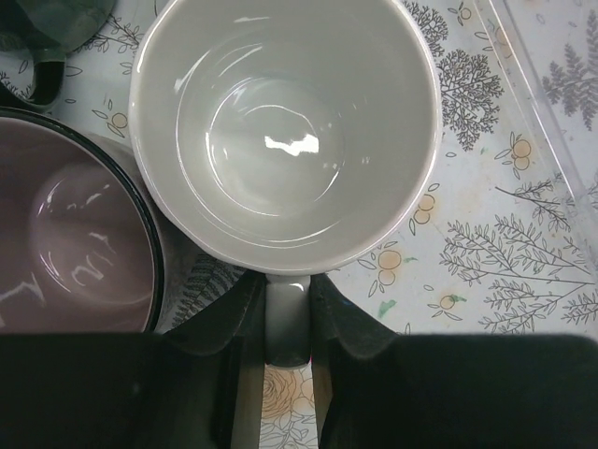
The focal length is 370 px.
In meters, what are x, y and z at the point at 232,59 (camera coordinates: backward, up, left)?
(-0.121, 0.056, 0.020)

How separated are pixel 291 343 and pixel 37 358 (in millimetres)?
91

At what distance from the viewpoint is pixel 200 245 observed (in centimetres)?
10.1

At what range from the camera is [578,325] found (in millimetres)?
216

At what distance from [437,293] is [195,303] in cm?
13.3

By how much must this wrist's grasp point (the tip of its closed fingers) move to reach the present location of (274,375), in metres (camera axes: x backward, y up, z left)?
(-0.054, -0.064, 0.008)

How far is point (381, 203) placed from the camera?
113 millimetres

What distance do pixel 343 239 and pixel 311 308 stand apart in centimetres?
2.3

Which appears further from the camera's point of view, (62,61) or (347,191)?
(62,61)

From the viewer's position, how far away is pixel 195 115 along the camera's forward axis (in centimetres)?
12.3

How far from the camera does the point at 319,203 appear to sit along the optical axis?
0.137 meters

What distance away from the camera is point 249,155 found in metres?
0.137

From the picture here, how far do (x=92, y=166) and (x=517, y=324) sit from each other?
0.248 m

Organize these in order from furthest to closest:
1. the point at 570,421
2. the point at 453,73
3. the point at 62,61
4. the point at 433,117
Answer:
the point at 453,73
the point at 62,61
the point at 433,117
the point at 570,421

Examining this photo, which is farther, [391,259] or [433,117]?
[391,259]

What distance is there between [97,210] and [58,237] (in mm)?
24

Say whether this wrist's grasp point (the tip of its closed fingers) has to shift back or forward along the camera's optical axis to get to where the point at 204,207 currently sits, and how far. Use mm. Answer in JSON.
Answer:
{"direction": "back", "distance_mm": 37}

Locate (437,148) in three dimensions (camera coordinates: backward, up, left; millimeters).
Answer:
(-104, 23, -42)

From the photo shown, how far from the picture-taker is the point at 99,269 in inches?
7.37

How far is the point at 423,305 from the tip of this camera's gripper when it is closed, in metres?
0.097

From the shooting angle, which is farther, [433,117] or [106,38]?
[106,38]

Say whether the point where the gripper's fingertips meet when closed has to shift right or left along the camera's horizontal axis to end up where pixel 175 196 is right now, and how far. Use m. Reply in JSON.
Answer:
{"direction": "left", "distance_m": 0.031}

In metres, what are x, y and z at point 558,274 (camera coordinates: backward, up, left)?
(-0.210, -0.027, -0.155)

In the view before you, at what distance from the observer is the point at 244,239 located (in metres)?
0.110

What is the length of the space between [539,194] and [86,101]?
0.800ft

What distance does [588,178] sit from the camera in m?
0.204

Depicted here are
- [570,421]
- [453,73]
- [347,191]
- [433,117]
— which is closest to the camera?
[570,421]
